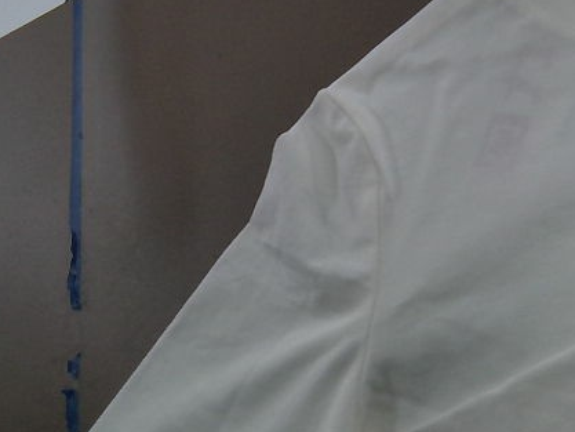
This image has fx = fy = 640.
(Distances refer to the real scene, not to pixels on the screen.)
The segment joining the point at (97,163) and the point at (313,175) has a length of seventeen centimetres.
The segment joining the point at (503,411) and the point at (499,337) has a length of three centimetres.
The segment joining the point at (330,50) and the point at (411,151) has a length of nine centimetres.
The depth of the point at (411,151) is thirty-three centimetres.
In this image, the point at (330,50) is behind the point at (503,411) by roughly ten centimetres.
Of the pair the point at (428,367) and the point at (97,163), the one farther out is the point at (97,163).
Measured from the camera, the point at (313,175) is thirty-five centimetres away.
